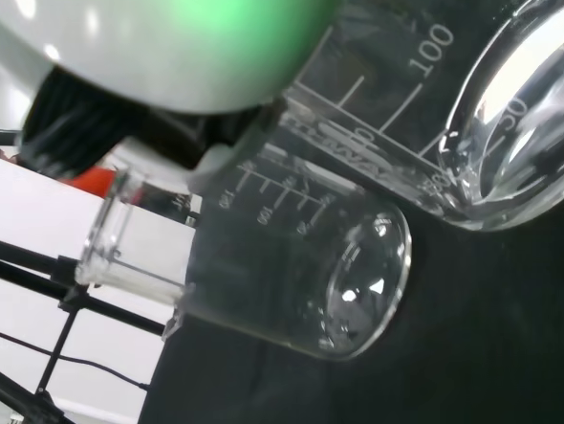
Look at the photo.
For this image, determine the depth of the surface at column 421, row 222. About 19.5cm.
How far is the surface at column 412, row 318 to the surface at column 158, row 392? Best guess: 31.4cm.
delta depth the surface at column 158, row 392 vs the surface at column 412, row 318? 26.5cm behind.
Is the surface at column 200, row 289 or is the surface at column 559, row 53 the farther one from the camera? The surface at column 200, row 289 is deeper.
Looking at this photo, is the surface at column 179, row 383 or the surface at column 445, row 378 farther from where the picture was taken? The surface at column 179, row 383 is the farther one.
Calculate the distance from the surface at column 200, row 289 to the surface at column 445, row 378. About 8.0cm apart.
